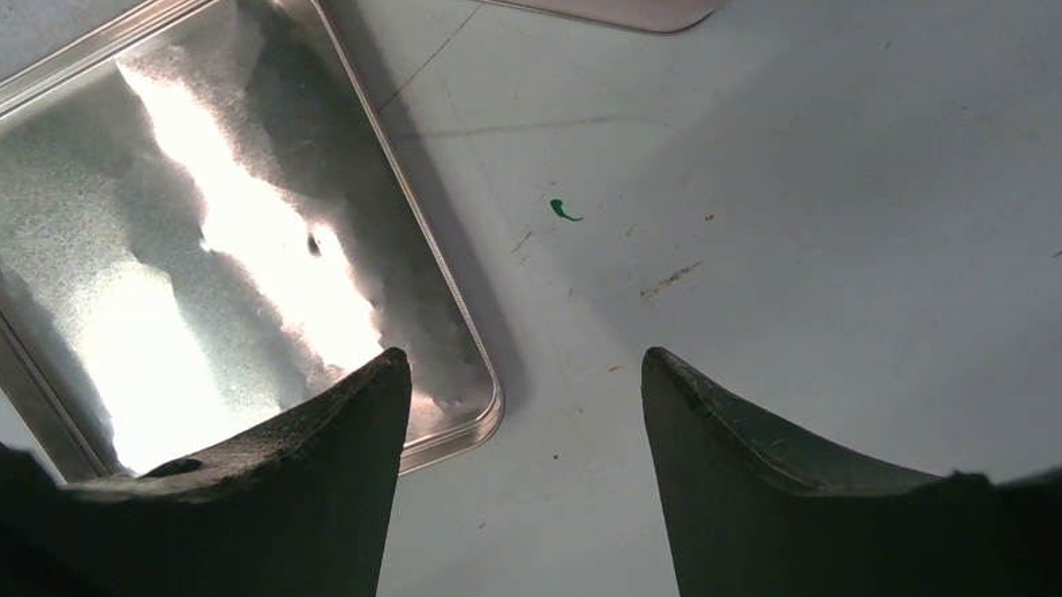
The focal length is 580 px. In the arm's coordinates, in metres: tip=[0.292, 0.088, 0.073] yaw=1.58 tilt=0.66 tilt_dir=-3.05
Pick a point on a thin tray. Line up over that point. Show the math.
Thin tray: at (197, 262)
Going straight down, the gripper lands at: (537, 295)
Error right in the picture ≈ -0.130 m
Error up in the picture ≈ 0.013 m
Picture right, in the arm's axes = (cos(yaw), sin(yaw)) = (cos(1.58), sin(1.58)) = (-0.009, 1.000)
Picture up, in the arm's axes = (-sin(yaw), cos(yaw)) = (-1.000, -0.009)
Move = error right · picture right + error up · picture up = -0.130 · (-0.009, 1.000) + 0.013 · (-1.000, -0.009) = (-0.012, -0.130) m
Target = tip + move = (0.292, 0.088) + (-0.012, -0.130) = (0.280, -0.042) m
Distance to move = √((-0.012)² + (-0.130)²) = 0.131 m
Lined up before moving (within 0.02 m)? 0.131 ≥ 0.02, so no
